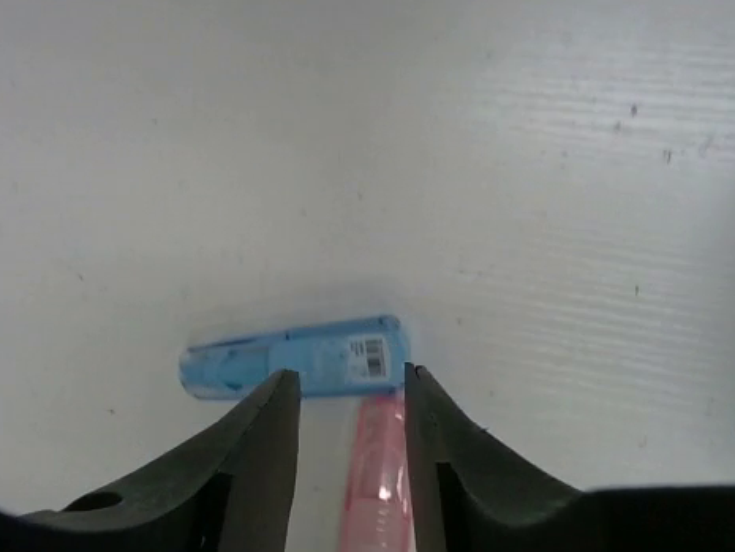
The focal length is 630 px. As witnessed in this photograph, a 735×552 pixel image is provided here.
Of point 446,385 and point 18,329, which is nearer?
point 446,385

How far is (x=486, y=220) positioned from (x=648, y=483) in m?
0.108

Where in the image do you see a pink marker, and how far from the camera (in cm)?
(373, 535), 22.2 cm

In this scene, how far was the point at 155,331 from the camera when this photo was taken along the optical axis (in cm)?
24.0

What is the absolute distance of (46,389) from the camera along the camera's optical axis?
25.1cm

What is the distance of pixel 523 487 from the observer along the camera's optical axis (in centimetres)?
7.6

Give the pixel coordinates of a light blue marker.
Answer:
(293,361)

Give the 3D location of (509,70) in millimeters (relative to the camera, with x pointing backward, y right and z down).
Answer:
(-209, 47, -68)

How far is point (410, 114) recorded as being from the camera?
0.216 meters

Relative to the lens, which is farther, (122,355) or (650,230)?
(122,355)

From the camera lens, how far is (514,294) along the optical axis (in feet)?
0.708

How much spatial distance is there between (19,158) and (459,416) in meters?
0.214

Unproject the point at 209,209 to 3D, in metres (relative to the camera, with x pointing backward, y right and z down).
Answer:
(-0.232, -0.058, -0.024)

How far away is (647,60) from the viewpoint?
202mm

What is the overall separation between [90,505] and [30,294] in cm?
20.5

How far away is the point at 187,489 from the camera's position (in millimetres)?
77

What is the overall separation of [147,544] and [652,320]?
0.192 m

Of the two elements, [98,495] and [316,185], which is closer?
[98,495]

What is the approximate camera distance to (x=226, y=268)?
0.233 meters
